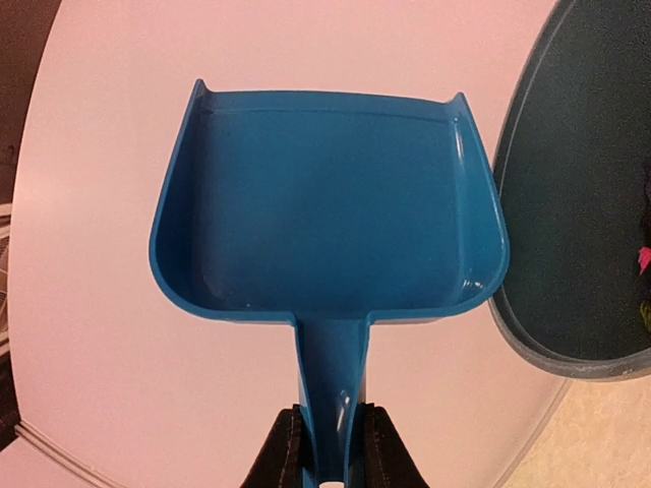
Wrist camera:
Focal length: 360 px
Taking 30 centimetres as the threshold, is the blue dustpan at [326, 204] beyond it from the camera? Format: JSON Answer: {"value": false}
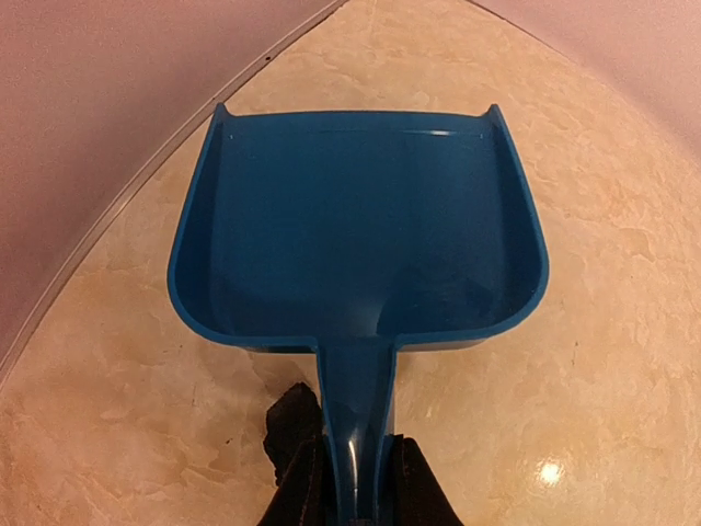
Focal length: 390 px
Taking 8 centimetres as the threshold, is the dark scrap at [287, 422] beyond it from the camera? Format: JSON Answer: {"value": true}
